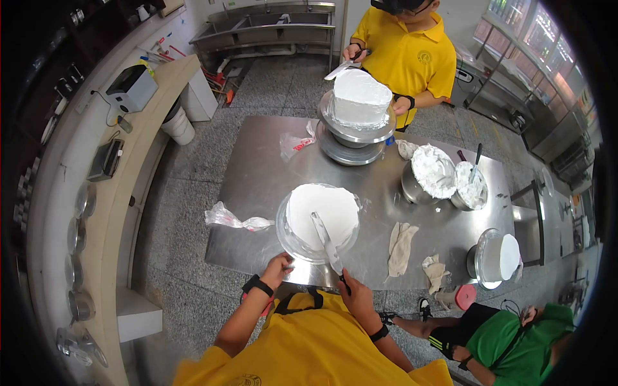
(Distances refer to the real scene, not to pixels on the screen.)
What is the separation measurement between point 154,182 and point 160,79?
1058mm

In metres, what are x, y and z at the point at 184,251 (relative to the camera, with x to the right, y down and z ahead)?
(-1.065, 0.517, 1.450)

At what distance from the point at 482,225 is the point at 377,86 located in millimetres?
925

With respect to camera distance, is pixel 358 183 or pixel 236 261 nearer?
pixel 236 261

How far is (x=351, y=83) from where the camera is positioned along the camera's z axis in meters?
0.566

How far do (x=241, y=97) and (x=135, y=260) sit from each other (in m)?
2.148

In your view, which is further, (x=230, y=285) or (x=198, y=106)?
(x=198, y=106)

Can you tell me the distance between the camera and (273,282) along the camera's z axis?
1.751 feet

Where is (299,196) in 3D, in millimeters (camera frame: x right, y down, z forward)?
(-17, 11, 604)

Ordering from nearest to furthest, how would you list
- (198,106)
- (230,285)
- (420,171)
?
(420,171), (230,285), (198,106)

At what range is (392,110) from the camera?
2.133 ft

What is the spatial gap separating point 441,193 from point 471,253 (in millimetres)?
442

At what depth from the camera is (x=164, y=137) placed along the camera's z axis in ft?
5.403

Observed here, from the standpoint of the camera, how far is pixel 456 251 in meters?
0.702

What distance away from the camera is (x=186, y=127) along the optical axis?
1703mm

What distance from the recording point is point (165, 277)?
4.411ft

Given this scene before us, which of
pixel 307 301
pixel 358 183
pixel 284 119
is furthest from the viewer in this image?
pixel 284 119

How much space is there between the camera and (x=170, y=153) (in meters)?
1.742

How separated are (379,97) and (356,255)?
0.587 meters

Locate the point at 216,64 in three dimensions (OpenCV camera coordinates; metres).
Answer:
(-1.212, -1.736, 2.070)

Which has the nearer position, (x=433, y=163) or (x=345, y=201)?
(x=345, y=201)

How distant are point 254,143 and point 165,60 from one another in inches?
64.93

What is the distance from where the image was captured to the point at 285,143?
2.785 feet
